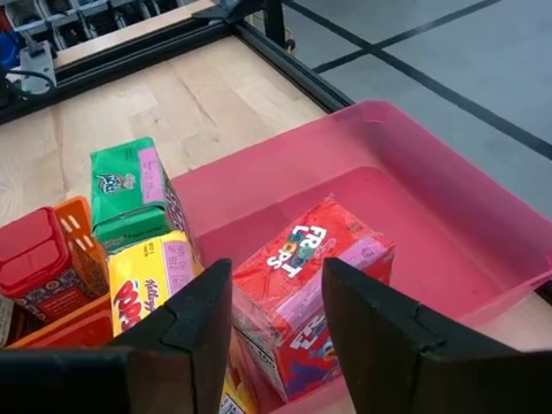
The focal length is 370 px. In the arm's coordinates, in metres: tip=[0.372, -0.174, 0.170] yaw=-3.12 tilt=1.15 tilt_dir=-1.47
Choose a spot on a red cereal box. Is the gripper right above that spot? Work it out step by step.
Red cereal box: at (280, 322)
Spot straight below the gripper: (290, 341)
Error right in the picture ~ -0.003 m
Error up in the picture ~ 0.006 m
Picture right, in the arm's axes = (cos(yaw), sin(yaw)) = (cos(-3.12), sin(-3.12)) = (-1.000, -0.022)
Picture up, in the arm's axes = (-sin(yaw), cos(yaw)) = (0.022, -1.000)
Move = error right * picture right + error up * picture up = -0.003 * (-1.000, -0.022) + 0.006 * (0.022, -1.000) = (0.003, -0.006) m
Goal = tip + move = (0.372, -0.174) + (0.003, -0.006) = (0.375, -0.180) m
Distance to move = sqrt(0.003**2 + (-0.006)**2) = 0.007 m
Lined up (within 0.02 m)? 0.007 < 0.02, so yes
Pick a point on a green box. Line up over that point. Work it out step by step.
Green box: at (137, 207)
Spot straight below the gripper: (290, 341)
Error right in the picture ~ -0.073 m
Error up in the picture ~ 0.078 m
Picture right, in the arm's axes = (cos(yaw), sin(yaw)) = (cos(-3.12), sin(-3.12)) = (-1.000, -0.022)
Picture up, in the arm's axes = (-sin(yaw), cos(yaw)) = (0.022, -1.000)
Move = error right * picture right + error up * picture up = -0.073 * (-1.000, -0.022) + 0.078 * (0.022, -1.000) = (0.075, -0.076) m
Goal = tip + move = (0.372, -0.174) + (0.075, -0.076) = (0.447, -0.250) m
Distance to move = sqrt(0.075**2 + (-0.076)**2) = 0.107 m
Lined up before the move (within 0.02 m)? 0.107 >= 0.02, so no
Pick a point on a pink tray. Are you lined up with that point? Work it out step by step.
Pink tray: at (482, 251)
Spot straight below the gripper: (290, 341)
Error right in the picture ~ 0.140 m
Error up in the picture ~ 0.105 m
Picture right, in the arm's axes = (cos(yaw), sin(yaw)) = (cos(-3.12), sin(-3.12)) = (-1.000, -0.022)
Picture up, in the arm's axes = (-sin(yaw), cos(yaw)) = (0.022, -1.000)
Move = error right * picture right + error up * picture up = 0.140 * (-1.000, -0.022) + 0.105 * (0.022, -1.000) = (-0.138, -0.108) m
Goal = tip + move = (0.372, -0.174) + (-0.138, -0.108) = (0.234, -0.282) m
Distance to move = sqrt((-0.138)**2 + (-0.108)**2) = 0.175 m
Lined up (within 0.02 m)? 0.175 >= 0.02, so no
